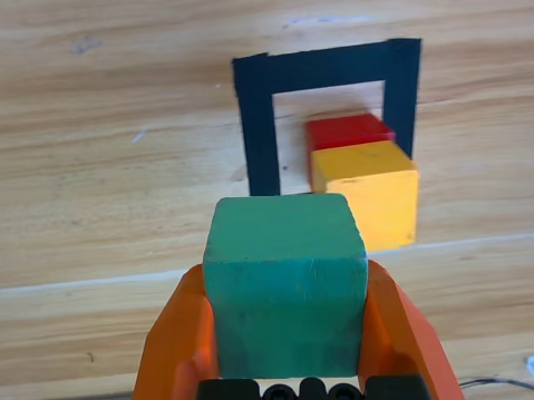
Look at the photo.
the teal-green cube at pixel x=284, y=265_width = 4.1 centimeters
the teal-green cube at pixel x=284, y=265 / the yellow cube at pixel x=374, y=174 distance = 9.7 centimeters
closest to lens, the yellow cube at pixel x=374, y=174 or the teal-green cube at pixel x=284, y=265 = The teal-green cube
